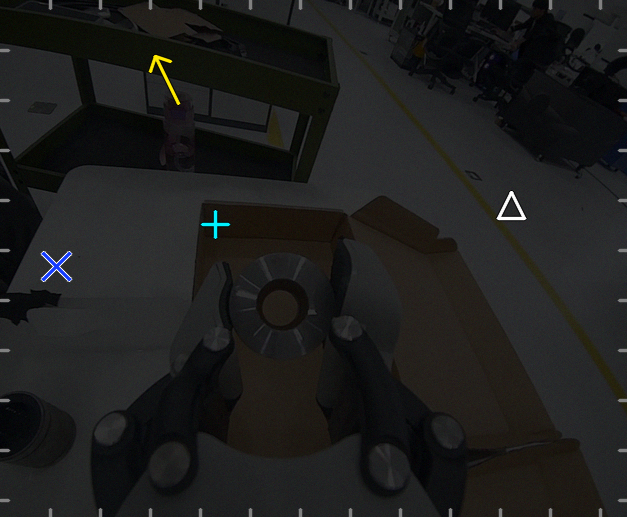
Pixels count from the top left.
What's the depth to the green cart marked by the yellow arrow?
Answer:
17.5 inches
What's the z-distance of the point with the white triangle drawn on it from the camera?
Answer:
84.6 inches
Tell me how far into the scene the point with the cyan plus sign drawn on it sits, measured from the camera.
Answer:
16.8 inches
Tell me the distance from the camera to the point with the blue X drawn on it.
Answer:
14.0 inches
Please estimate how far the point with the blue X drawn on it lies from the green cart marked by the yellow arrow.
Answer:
14.0 inches
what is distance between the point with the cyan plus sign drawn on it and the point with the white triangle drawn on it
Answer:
92.6 inches
